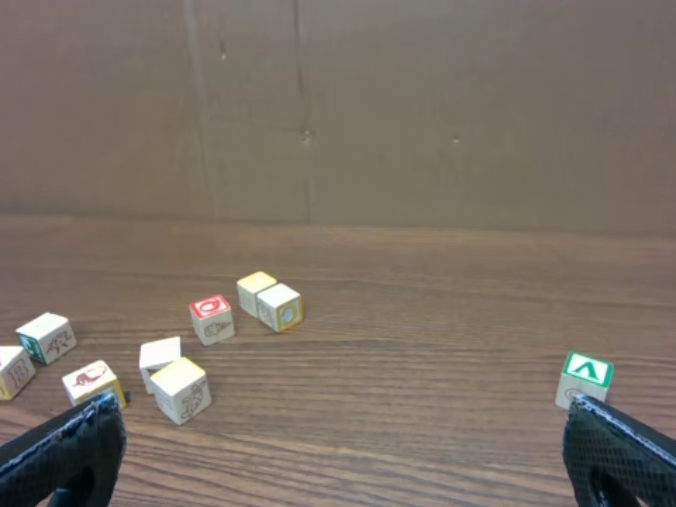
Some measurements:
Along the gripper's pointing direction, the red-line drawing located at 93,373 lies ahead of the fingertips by 198 millimeters.
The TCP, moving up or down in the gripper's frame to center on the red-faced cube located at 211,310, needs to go 146 millimeters down.
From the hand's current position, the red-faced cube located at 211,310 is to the left.
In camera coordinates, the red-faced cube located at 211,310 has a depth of 407 millimeters.
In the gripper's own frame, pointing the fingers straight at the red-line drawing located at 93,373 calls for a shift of 186 millimeters left and 153 millimeters down.
